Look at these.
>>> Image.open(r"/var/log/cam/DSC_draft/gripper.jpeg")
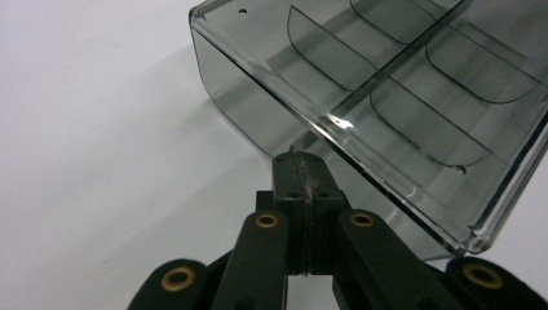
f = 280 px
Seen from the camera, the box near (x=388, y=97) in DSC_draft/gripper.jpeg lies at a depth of 0.157 meters.
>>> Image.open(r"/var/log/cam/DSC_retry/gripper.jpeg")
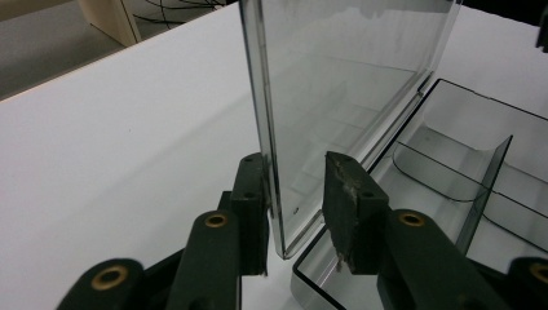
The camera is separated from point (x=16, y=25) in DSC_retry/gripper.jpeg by 1.202 meters.
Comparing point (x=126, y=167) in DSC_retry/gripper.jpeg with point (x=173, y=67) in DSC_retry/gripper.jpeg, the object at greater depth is point (x=173, y=67) in DSC_retry/gripper.jpeg.
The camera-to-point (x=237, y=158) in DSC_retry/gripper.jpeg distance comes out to 0.216 meters.
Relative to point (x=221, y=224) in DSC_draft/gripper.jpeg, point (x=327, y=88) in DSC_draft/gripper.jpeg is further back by 0.038 meters.
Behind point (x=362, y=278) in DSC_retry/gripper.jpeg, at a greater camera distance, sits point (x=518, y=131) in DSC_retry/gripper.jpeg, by 0.036 meters.
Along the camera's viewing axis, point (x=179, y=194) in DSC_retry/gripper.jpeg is 0.194 meters out.
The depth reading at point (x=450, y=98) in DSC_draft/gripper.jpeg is 0.163 meters.
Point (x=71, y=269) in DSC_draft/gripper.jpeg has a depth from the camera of 0.107 meters.
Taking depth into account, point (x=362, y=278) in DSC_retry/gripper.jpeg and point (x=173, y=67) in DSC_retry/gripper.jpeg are 0.262 meters apart.
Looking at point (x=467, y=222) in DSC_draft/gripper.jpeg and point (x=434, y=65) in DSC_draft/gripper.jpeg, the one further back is point (x=434, y=65) in DSC_draft/gripper.jpeg.
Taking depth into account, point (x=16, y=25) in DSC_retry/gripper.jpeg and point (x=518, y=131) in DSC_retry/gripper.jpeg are 1.717 meters apart.
